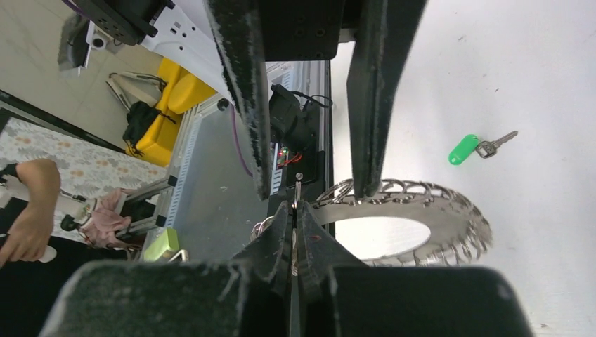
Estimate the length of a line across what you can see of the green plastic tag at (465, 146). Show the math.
Real span ≈ 4.8 cm
Edges: (450, 162), (476, 136)
Span in pixels = √((476 - 450)² + (162 - 136)²) = 37 px
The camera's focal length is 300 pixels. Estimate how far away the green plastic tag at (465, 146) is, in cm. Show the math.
Depth = focal length · real span / span in pixels = 300 · 4.8 / 37 = 38.9 cm
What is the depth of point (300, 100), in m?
0.706
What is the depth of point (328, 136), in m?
0.601
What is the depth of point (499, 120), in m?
0.416
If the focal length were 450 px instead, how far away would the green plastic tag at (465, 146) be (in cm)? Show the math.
Depth = focal length · real span / span in pixels = 450 · 4.8 / 37 = 58.4 cm
